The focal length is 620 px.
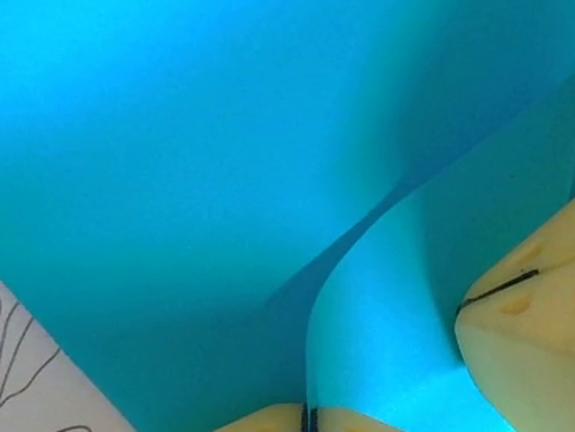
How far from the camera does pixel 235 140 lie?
0.088m

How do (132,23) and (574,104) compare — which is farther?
(574,104)

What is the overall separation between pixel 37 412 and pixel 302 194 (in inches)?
1.87

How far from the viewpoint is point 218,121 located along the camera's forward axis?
0.087 metres

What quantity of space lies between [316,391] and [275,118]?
41mm

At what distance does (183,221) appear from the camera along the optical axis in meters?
0.087

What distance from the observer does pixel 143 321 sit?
8.7cm

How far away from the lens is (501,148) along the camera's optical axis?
0.328ft

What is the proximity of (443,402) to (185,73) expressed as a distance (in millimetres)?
65

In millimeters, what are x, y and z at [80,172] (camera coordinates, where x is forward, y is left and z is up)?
(82, 27, 6)

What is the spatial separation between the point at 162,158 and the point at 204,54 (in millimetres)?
15

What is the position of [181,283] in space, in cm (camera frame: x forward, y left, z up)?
(8.7, 1.5, -0.9)

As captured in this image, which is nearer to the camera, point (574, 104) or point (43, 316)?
point (43, 316)

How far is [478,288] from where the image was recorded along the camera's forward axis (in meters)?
0.098

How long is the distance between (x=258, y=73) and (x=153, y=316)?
37 millimetres

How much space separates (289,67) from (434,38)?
0.079 feet

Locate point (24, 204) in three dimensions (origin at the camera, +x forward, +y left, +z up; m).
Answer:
(0.081, 0.034, 0.002)

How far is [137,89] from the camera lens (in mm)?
83

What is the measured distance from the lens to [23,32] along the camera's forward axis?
7.8 centimetres

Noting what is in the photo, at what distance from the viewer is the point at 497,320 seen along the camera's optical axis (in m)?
0.085
